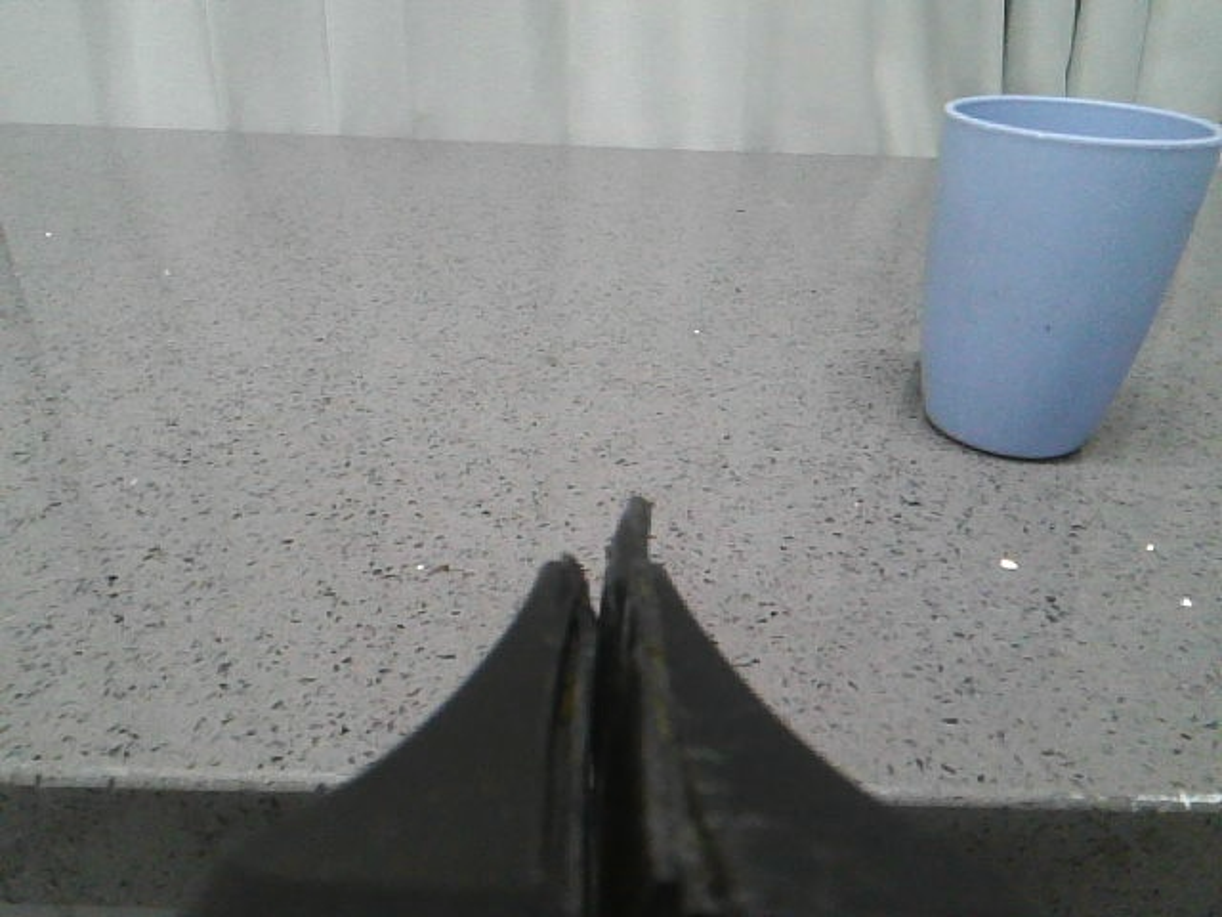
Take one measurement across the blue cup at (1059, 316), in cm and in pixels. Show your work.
Real size ≈ 12.1 cm
Edges: (1042, 458), (1086, 100)
Size in pixels = sqrt((1086 - 1042)^2 + (458 - 100)^2) = 361 px
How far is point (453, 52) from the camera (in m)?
0.72
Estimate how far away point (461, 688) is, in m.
0.08
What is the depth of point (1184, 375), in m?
0.38
